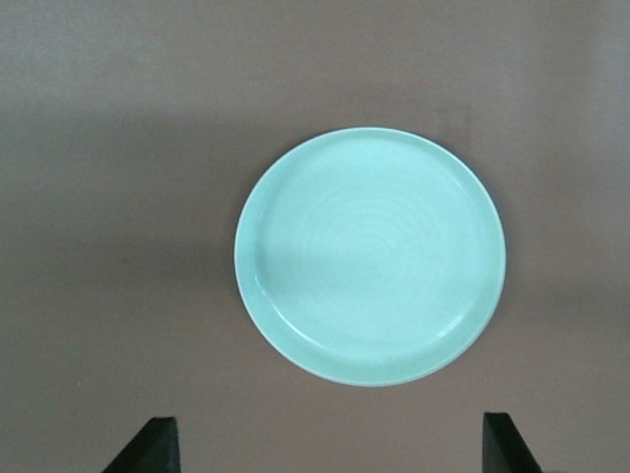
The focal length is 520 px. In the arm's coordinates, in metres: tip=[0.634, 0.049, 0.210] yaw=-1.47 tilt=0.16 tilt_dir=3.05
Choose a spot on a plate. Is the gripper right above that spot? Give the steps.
Plate: pixel (371, 250)
Where the gripper would land: (360, 244)
Offset right in the picture ≈ 0.009 m
Offset up in the picture ≈ -0.005 m
Picture right, in the arm's axes = (cos(yaw), sin(yaw)) = (cos(-1.47), sin(-1.47)) = (0.101, -0.995)
Picture up, in the arm's axes = (-sin(yaw), cos(yaw)) = (0.995, 0.101)
Move = offset right × picture right + offset up × picture up = 0.009 × (0.101, -0.995) + (-0.005) × (0.995, 0.101) = (-0.004, -0.009) m
Goal = tip + move = (0.634, 0.049) + (-0.004, -0.009) = (0.630, 0.040) m
Distance to move = √((-0.004)² + (-0.009)²) = 0.010 m
Lined up (within 0.02 m)? 0.010 < 0.02, so yes
